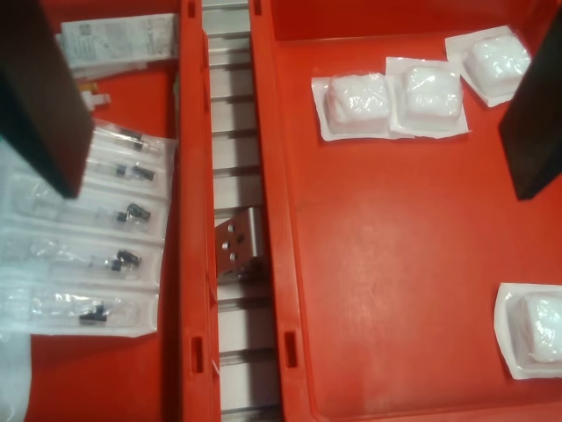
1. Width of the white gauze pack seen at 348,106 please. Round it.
7 centimeters
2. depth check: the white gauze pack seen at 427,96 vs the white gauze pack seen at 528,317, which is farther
the white gauze pack seen at 427,96
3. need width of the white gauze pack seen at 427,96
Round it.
6 centimeters
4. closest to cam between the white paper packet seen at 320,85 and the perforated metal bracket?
the perforated metal bracket
